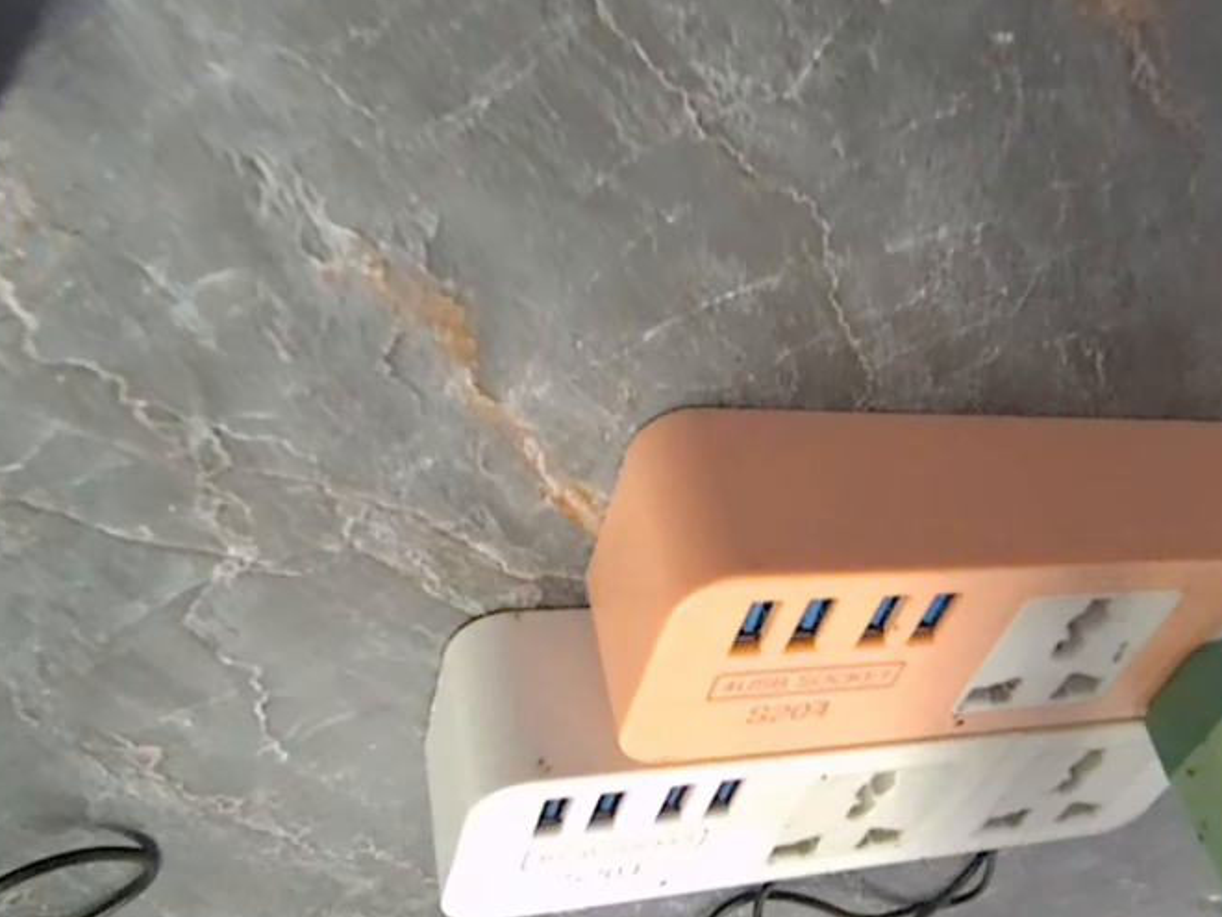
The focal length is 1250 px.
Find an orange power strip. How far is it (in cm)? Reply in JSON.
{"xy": [856, 582], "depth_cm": 18.5}
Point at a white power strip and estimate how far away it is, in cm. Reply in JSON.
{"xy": [560, 829], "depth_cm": 21.3}
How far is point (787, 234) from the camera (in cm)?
17.6
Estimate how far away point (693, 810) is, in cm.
22.1
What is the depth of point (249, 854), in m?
0.250
